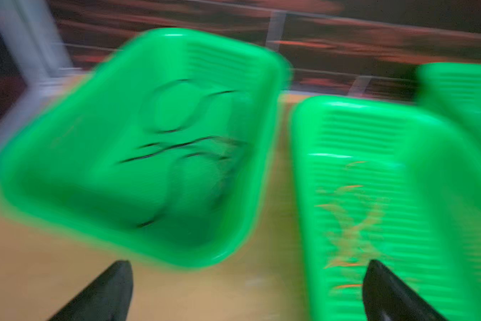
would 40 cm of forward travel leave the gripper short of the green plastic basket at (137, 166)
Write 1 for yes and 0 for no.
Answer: 0
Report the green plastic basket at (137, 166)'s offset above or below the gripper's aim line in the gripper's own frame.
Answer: down: 10.8 cm
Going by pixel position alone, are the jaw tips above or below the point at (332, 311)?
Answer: above
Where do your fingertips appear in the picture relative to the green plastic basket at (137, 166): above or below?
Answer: below
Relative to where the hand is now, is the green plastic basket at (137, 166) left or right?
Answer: left
